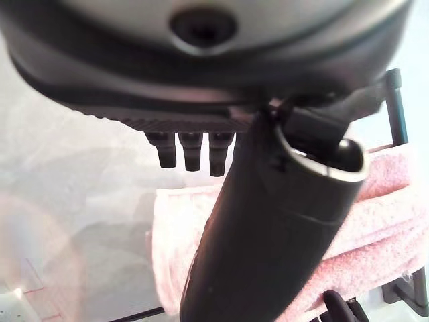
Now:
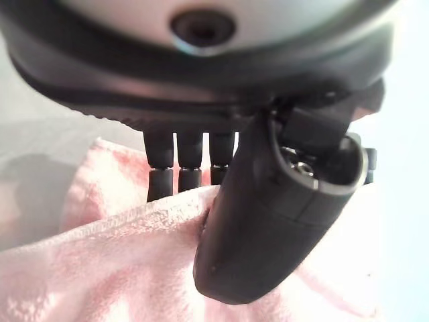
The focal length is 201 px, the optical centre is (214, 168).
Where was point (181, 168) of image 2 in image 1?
moved
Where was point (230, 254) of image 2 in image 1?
on the gripper
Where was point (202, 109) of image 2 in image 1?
on the gripper
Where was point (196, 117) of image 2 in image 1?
on the gripper
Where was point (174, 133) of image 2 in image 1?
on the gripper
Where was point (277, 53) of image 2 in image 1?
on the gripper
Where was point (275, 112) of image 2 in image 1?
on the gripper
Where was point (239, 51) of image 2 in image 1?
on the gripper
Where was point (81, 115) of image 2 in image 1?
on the gripper
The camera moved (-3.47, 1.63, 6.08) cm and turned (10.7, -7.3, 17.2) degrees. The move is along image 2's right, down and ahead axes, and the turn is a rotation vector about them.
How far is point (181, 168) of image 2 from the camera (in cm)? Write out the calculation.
Match in image 1: it moved, so can't triangulate
Depth ≈ 6.1 cm
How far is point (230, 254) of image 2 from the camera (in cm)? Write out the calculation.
Match in image 1: it moves with the camera, so can't triangulate
Depth ≈ 9.0 cm
